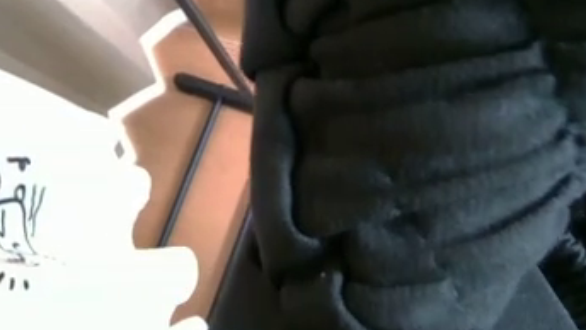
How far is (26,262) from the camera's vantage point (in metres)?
0.524

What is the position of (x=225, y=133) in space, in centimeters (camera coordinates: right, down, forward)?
(-15.2, -7.4, 128.0)

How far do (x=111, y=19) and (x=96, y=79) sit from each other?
0.129 m

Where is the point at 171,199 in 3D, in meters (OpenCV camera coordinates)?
(-0.270, 0.075, 1.269)

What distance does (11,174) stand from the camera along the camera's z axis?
1.985 feet

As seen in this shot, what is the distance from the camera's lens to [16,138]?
0.624 metres

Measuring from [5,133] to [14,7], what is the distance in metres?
0.339

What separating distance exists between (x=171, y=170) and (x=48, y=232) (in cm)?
61.9

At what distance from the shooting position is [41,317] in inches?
20.39

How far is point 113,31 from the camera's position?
1.133 metres

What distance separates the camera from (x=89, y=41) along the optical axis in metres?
1.050

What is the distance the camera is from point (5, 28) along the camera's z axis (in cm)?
87.5

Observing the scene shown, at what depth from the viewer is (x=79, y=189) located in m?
0.744

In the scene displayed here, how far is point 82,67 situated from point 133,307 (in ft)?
1.889

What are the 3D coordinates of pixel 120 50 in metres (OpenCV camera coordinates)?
(-0.352, -0.237, 1.146)

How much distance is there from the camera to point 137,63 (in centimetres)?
122.3
